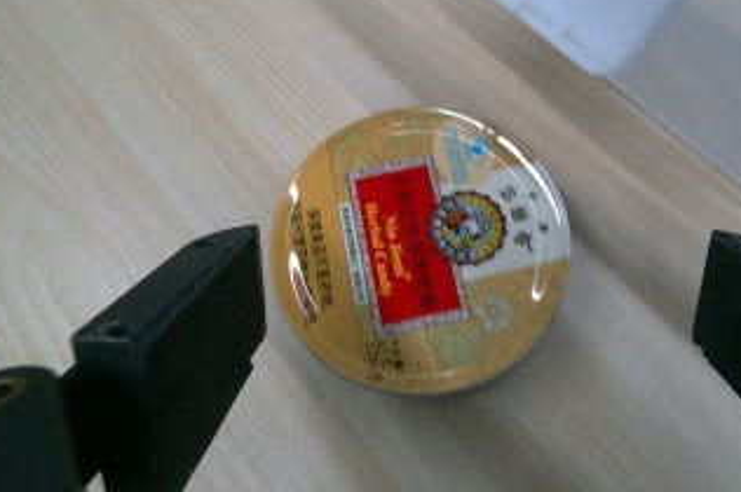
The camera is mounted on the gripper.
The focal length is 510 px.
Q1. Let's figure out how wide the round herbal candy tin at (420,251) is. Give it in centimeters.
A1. 6.8 cm

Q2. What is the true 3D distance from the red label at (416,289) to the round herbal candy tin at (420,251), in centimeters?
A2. 0.9 cm

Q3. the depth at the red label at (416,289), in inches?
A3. 4.5 in

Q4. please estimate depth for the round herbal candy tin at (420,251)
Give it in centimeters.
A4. 11.7 cm

